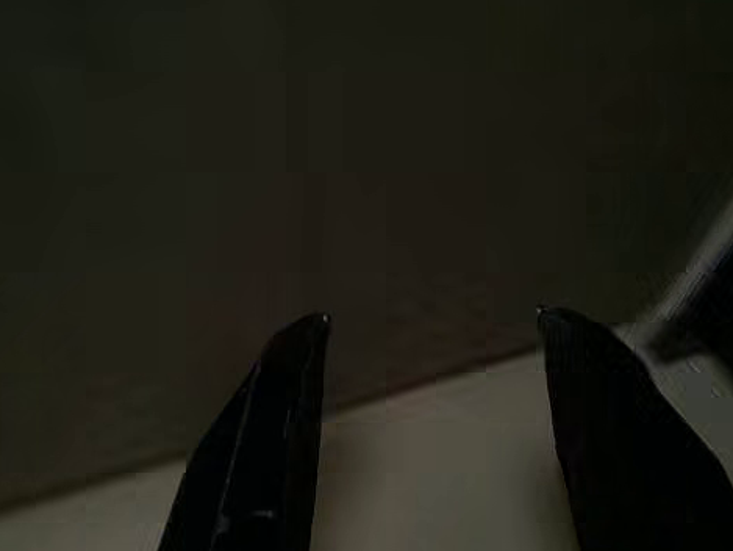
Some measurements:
In terms of depth, which comes first from the camera: the spot at (561, 435) or the spot at (663, 338)? Of the spot at (561, 435) and the spot at (663, 338), nearest the camera position is the spot at (561, 435).
What's the camera's distance to the spot at (316, 321)? In camera coordinates, the spot at (316, 321) has a depth of 117 mm.
camera to the spot at (305, 77) distance pls The spot at (305, 77) sits 415 mm from the camera.
Can you see whether the spot at (366, 390) or the spot at (297, 102) is farther from the camera? When the spot at (366, 390) and the spot at (297, 102) are compared by camera distance, the farther is the spot at (366, 390).
Compute the norm of the vector from the spot at (663, 338) to the spot at (366, 390). The actual distance between the spot at (663, 338) and the spot at (366, 390) is close to 442 mm.
Estimate the distance from the camera to the spot at (700, 251). The z-distance from the camera to the spot at (700, 251) is 822 mm.
